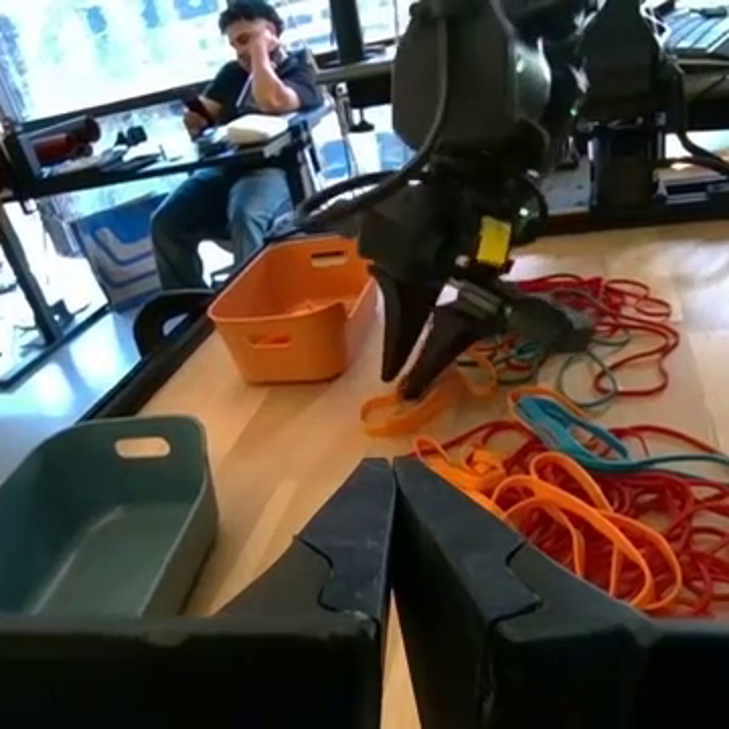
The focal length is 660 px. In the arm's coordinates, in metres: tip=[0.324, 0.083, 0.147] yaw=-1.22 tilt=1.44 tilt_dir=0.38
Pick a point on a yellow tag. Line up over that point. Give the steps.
Yellow tag: pixel (493, 246)
Spot straight below the gripper: below the image
Gap right in the image ≈ 0.068 m
Gap up in the image ≈ 0.267 m
Image right, in the arm's axes = (cos(yaw), sin(yaw)) = (cos(-1.22), sin(-1.22)) = (0.344, -0.939)
Image up, in the arm's axes = (-sin(yaw), cos(yaw)) = (0.939, 0.344)
Move = gap right × image right + gap up × image up = 0.068 × (0.344, -0.939) + 0.267 × (0.939, 0.344) = (0.274, 0.028) m
Target = tip + move = (0.324, 0.083) + (0.274, 0.028) = (0.598, 0.111) m
Distance to move = √(0.274² + 0.028²) = 0.275 m
Already lined up (within 0.02 m)? 0.275 ≥ 0.02, so no
